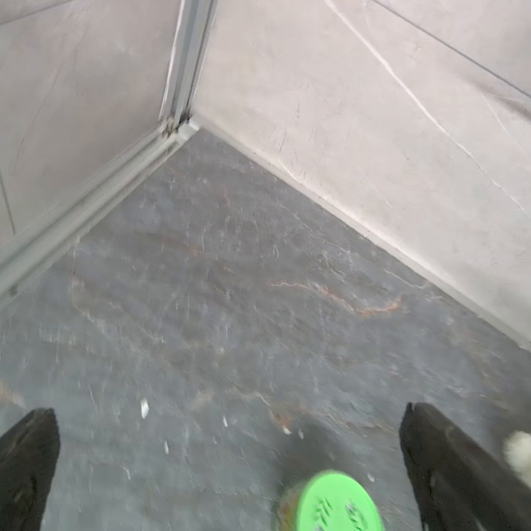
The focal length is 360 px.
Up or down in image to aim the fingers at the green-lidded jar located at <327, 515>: down
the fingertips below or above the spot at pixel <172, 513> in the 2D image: above
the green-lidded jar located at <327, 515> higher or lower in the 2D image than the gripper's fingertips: lower
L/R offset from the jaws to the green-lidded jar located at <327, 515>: right 6.7 centimetres
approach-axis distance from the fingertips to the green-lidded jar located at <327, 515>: 7.8 centimetres
